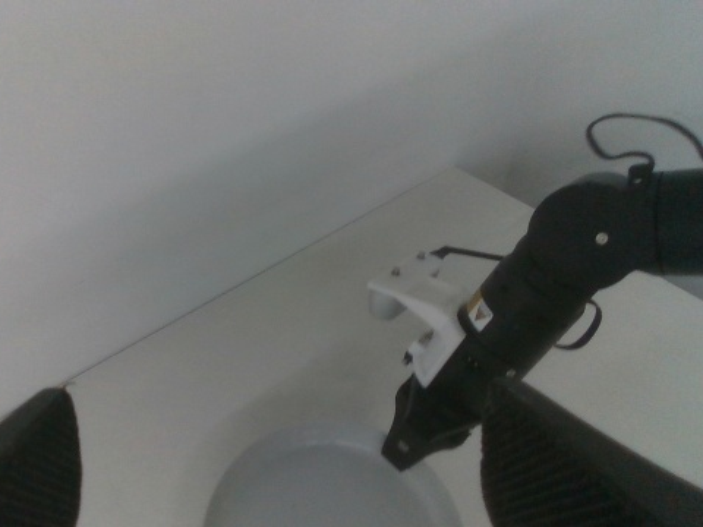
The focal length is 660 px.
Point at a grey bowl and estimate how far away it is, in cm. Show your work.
Location: (325, 483)
Opposite edges: (223, 475), (434, 475)
Size in pixels = 434 − 223 = 211 px
Real size ≈ 18.7 cm
Depth = focal length × real size / size in pixels = 660 × 18.7 / 211 = 58.5 cm
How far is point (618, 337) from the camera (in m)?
0.685
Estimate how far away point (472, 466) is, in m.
0.591
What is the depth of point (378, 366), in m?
0.690
